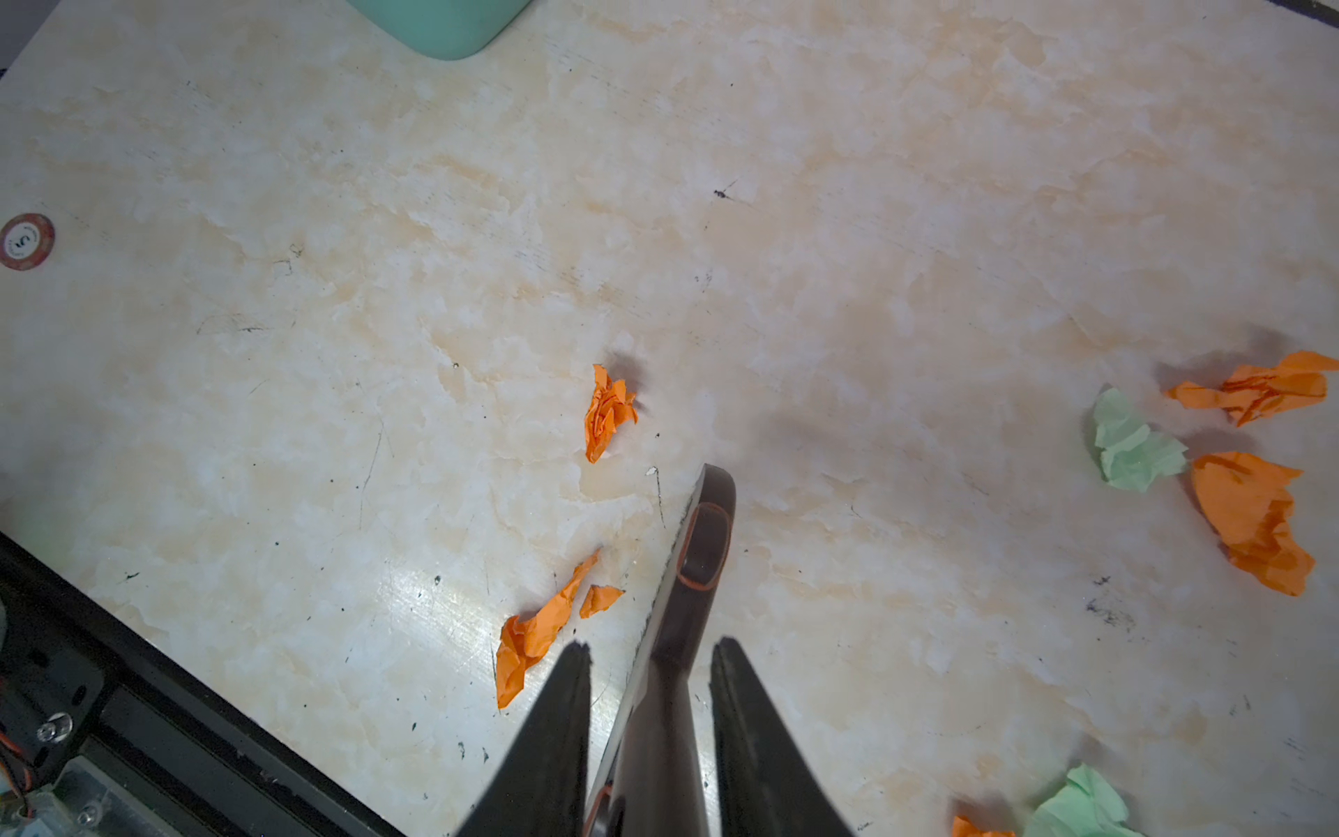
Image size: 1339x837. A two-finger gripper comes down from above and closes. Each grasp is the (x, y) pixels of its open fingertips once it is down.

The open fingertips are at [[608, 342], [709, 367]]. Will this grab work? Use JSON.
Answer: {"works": false, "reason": "misses"}

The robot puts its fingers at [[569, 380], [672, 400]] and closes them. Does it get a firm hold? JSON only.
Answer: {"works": true}

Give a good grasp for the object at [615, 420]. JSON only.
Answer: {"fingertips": [[575, 412], [651, 433]]}

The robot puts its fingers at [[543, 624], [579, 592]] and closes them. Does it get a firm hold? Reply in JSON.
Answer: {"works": false, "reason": "too_narrow"}

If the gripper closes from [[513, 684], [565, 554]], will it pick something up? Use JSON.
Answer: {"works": false, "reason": "finger_hits_object"}

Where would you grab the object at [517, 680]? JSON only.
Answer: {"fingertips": [[505, 591], [575, 645]]}

